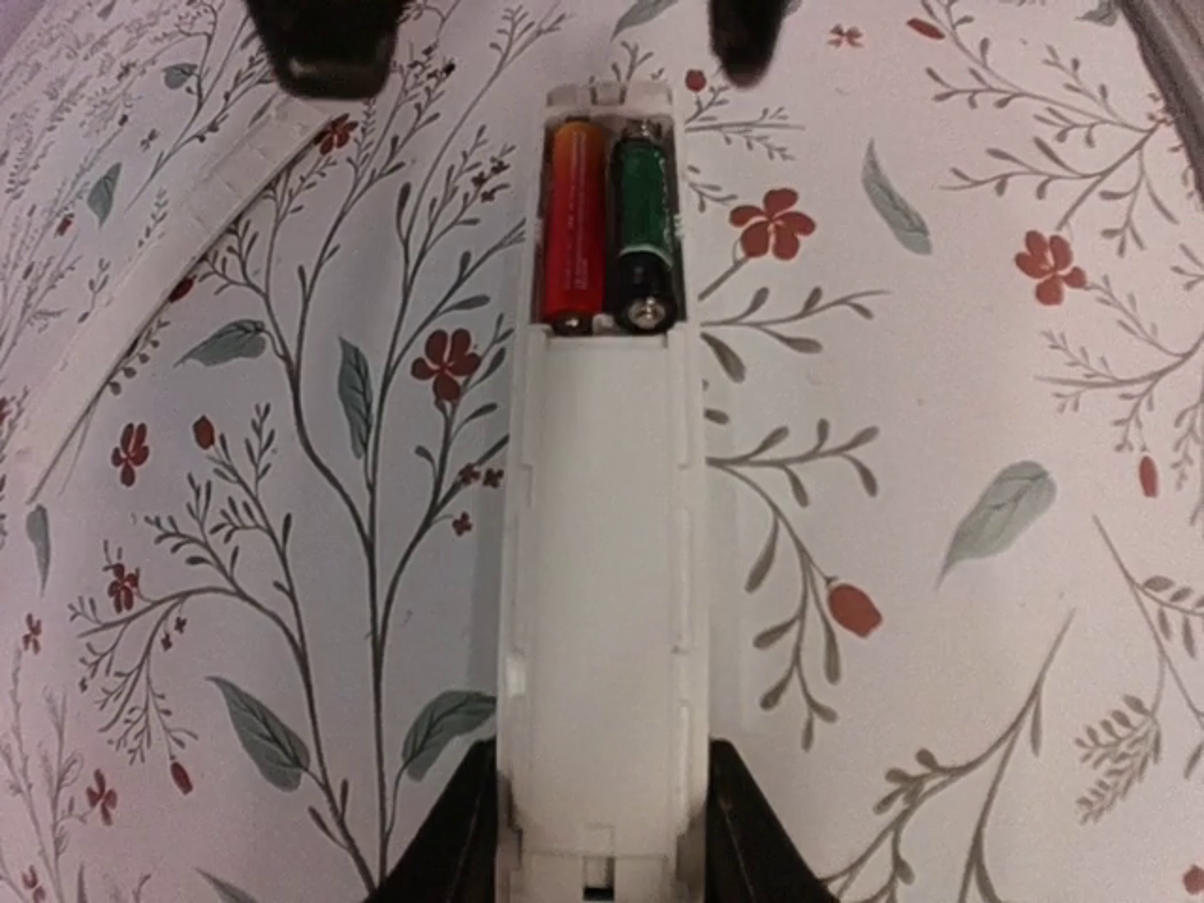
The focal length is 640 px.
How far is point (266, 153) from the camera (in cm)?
15.8
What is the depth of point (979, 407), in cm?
10.7
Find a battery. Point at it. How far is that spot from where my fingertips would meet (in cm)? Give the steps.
Where the fingertips would meet: at (599, 768), depth ≈ 9.4 cm
Battery: at (574, 234), depth ≈ 10.5 cm
Forward = object depth − fingertip depth = 10.5 − 9.4 = 1.1 cm
Right of the fingertips ≈ -0.4 cm
Down from the fingertips ≈ -8.8 cm
Straight-line distance = √(forward² + right² + down²) = √(1.1² + (-0.4)² + (-8.8)²) = 8.9 cm
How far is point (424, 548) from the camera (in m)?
0.118
